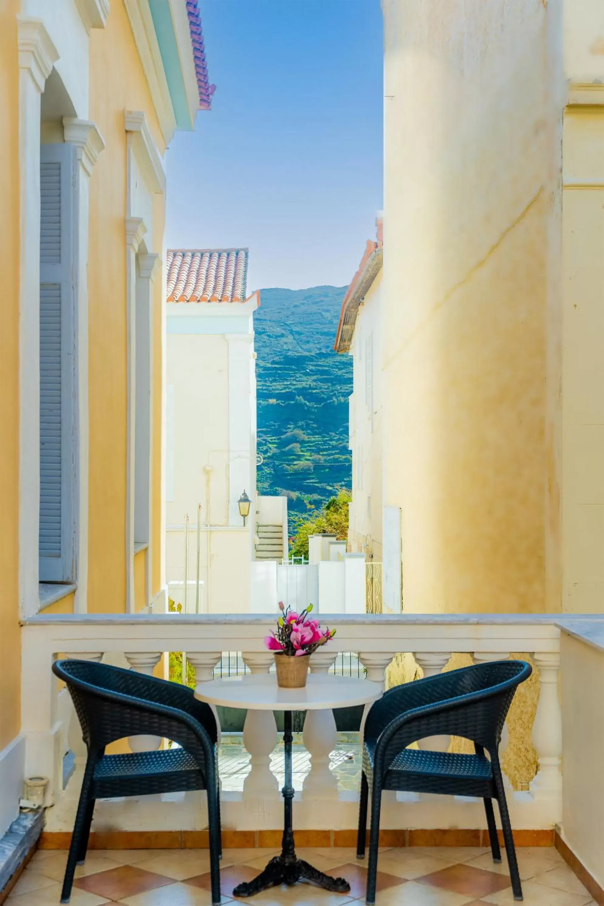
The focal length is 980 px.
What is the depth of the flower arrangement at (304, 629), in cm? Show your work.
Edge pixels: (265, 638), (333, 638)
Physical span ≈ 24.0 cm
Apparent span = 333 − 265 = 68 px
Depth = focal length × physical span / apparent span = 980 × 24.0 / 68 = 345.9 cm
